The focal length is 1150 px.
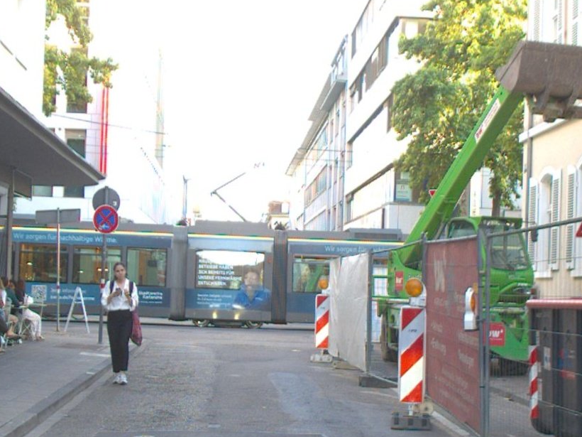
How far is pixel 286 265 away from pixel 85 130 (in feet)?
48.1

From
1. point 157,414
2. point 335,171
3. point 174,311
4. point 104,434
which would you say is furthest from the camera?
point 335,171

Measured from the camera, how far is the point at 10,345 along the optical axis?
21060 mm

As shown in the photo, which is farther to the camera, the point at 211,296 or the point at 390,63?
the point at 390,63

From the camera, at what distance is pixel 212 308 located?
1521 inches

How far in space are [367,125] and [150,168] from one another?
11.8m

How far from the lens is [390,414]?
13406mm

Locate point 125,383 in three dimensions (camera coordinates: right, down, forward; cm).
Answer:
(-240, 228, 1648)

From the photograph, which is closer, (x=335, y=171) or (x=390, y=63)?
(x=390, y=63)

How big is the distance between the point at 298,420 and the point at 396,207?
38161 millimetres

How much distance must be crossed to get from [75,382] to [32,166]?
9.88 m

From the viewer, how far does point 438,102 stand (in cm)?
4345

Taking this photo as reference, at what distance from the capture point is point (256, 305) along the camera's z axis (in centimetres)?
3890

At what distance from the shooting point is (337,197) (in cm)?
7072

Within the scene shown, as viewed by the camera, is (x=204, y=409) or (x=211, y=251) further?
(x=211, y=251)

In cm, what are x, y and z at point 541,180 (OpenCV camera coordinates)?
(566, -81, 2608)

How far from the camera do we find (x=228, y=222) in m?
39.4

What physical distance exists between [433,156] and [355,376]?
28.1 m

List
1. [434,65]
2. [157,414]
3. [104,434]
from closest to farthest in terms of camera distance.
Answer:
[104,434] < [157,414] < [434,65]

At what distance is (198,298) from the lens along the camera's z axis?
127 ft

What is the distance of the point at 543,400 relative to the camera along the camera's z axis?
1170 centimetres

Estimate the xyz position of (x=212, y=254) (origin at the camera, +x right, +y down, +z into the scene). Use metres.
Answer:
(-2.67, 1.18, 38.95)

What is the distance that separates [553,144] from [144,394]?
1342 centimetres
